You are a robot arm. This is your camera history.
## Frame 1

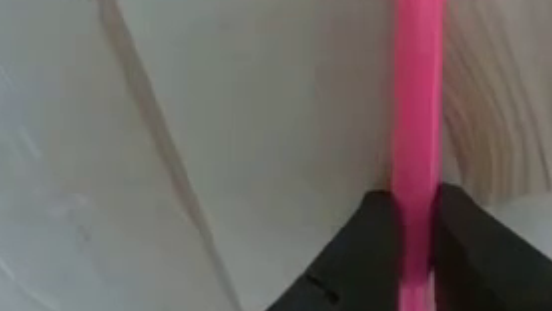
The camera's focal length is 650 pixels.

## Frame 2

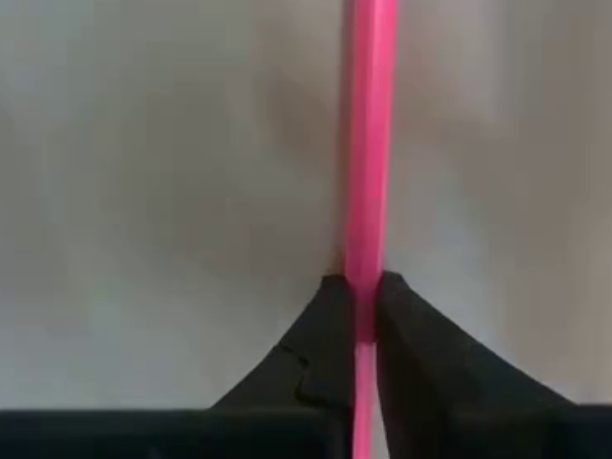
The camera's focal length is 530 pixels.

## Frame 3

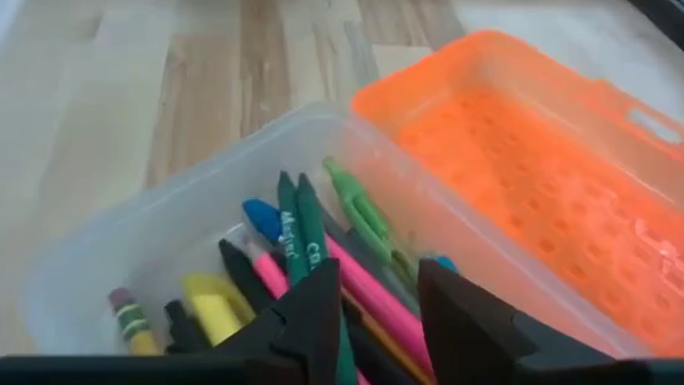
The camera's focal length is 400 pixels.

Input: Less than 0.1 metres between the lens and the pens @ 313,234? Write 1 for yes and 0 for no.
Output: 0
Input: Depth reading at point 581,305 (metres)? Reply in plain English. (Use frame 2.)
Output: The picture puts point 581,305 at a depth of 0.127 metres.
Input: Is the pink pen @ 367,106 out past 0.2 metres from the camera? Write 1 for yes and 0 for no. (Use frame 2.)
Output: 0
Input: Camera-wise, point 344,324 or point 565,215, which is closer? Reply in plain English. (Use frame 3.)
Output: Between point 344,324 and point 565,215, the one more in the foreground is point 344,324.
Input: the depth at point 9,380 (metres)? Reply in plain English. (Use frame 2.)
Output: In camera coordinates, point 9,380 has a depth of 0.102 metres.
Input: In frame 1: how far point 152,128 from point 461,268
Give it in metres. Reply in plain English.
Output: A straight line from point 152,128 to point 461,268 would be 0.049 metres long.
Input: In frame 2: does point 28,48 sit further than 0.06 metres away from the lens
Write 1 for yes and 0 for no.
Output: 1
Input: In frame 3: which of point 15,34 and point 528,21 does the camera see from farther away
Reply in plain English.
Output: Comparing how far point 15,34 and point 528,21 are from the camera, the farther is point 528,21.
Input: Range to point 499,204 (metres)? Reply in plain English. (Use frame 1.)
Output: Seen from the camera, point 499,204 lies at a depth of 0.099 metres.
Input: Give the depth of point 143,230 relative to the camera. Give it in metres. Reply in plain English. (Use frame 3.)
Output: The distance between the lens and point 143,230 is 0.139 metres.
